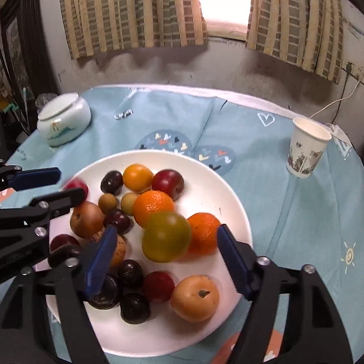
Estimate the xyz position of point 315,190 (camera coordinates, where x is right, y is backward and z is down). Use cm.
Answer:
(21.9, -21.9, 1.3)

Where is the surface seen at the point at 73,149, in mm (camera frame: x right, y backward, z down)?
(-217, -292, -67)

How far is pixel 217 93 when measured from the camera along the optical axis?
396 millimetres

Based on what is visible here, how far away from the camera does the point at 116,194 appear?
0.222 meters

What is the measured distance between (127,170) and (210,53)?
799 millimetres

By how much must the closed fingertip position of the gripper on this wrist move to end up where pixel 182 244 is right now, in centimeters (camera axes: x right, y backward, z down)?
(1.0, -1.2, 1.6)

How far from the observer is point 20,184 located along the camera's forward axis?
107mm

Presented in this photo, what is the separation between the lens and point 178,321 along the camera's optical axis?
124mm

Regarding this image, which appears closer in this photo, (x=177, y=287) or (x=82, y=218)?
(x=177, y=287)

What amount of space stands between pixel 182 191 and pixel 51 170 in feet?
0.522

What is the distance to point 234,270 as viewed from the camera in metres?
0.082

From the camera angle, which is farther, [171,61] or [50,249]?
[171,61]

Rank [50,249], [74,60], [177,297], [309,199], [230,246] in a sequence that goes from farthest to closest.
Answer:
[74,60], [309,199], [50,249], [177,297], [230,246]

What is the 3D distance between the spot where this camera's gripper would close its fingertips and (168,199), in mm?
52

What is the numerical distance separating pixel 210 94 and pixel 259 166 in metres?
0.241

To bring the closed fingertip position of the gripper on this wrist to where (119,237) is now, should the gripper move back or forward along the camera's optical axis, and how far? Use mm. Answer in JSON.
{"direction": "forward", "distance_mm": 31}

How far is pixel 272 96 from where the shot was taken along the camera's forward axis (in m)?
0.731

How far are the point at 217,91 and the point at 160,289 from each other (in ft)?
1.476

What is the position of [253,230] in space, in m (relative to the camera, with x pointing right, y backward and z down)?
(0.088, -0.192, 0.059)

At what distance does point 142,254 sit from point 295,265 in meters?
0.186

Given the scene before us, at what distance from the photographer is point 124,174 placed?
0.210m

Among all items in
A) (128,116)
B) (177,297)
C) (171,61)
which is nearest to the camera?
(177,297)

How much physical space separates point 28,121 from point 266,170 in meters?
1.794

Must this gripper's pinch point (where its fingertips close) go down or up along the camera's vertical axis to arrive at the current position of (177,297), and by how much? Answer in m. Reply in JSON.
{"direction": "down", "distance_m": 0.058}

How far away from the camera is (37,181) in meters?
0.126

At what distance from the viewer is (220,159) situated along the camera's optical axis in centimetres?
26.5

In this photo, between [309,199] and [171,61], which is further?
[171,61]
